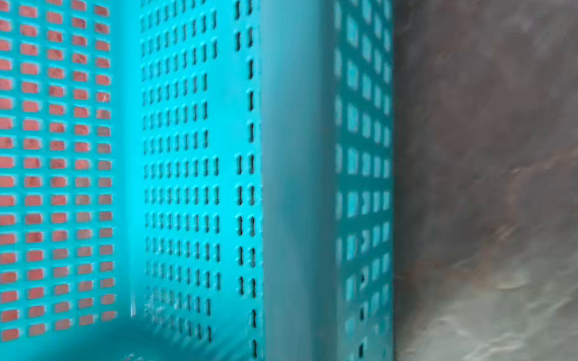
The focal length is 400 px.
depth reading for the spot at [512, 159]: 13.1 cm
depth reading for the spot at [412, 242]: 15.6 cm
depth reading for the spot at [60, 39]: 23.8 cm
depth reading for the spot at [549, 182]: 12.3 cm
